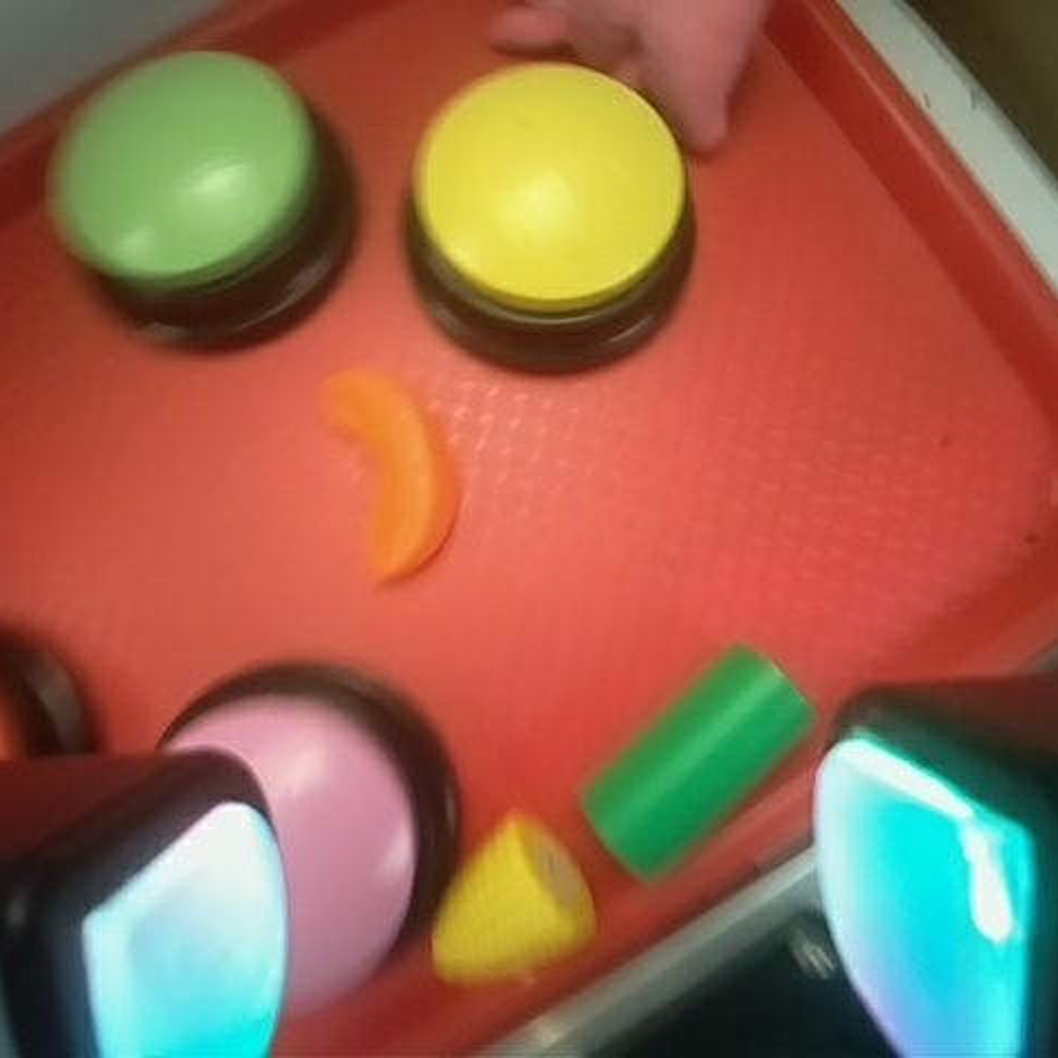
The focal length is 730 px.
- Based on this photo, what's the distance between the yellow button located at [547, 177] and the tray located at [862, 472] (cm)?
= 12.4
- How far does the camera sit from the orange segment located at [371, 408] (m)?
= 0.208
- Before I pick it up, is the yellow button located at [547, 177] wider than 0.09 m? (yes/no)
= no
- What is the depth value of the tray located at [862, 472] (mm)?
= 218
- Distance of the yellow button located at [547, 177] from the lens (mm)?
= 186
